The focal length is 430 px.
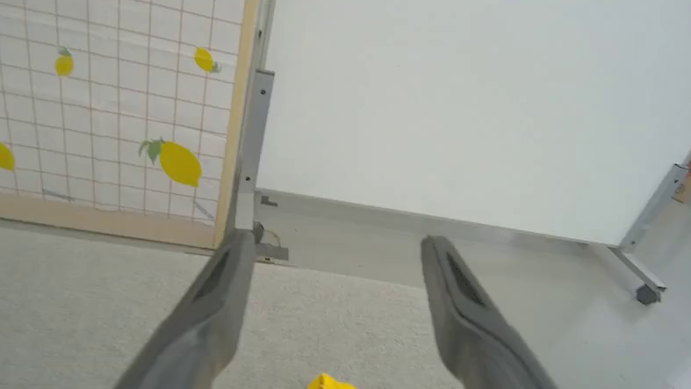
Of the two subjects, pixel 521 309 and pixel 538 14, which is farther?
pixel 521 309

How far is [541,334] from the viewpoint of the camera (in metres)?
1.047

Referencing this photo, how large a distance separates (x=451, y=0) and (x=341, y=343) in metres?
0.841

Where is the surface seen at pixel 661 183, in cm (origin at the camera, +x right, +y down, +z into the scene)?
(91.0, -3.2, 127.8)

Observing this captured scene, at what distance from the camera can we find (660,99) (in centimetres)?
114.5

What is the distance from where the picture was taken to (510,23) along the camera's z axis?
99.7 cm

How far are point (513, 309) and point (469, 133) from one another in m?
0.455

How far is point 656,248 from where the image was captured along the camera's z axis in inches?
64.37

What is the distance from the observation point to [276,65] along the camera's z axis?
972mm

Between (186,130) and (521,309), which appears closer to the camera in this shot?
(186,130)

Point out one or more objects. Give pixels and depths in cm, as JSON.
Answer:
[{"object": "plain white board", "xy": [507, 67], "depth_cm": 104.8}]

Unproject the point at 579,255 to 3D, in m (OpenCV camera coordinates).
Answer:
(0.766, 0.200, 1.451)

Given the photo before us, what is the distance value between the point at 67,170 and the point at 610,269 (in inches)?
60.62

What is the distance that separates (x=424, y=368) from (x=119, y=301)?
0.250 metres

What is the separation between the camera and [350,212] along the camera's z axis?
4.087 ft

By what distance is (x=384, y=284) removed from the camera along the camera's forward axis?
0.468 m

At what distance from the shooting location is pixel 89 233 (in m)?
0.908

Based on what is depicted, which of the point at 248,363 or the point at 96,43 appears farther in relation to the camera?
the point at 96,43
